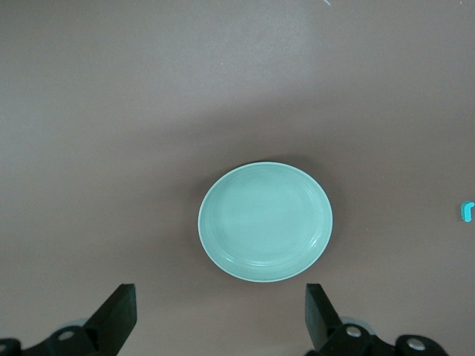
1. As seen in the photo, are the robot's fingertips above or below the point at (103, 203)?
below
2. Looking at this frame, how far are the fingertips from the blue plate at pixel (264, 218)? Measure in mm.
282
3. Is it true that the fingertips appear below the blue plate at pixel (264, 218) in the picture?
yes
